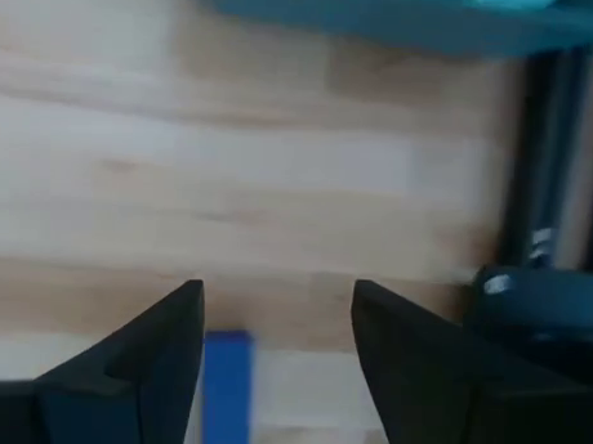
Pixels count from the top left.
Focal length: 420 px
measured depth of the dark blue block at (226, 372): 20.4 centimeters
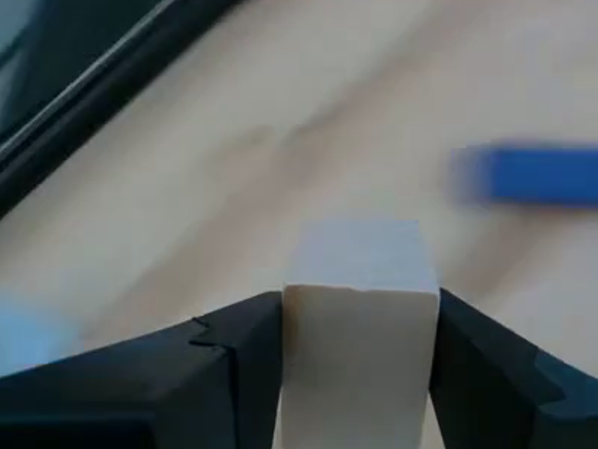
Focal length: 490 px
measured depth of the pale tan block at (361, 337): 9.3 centimeters
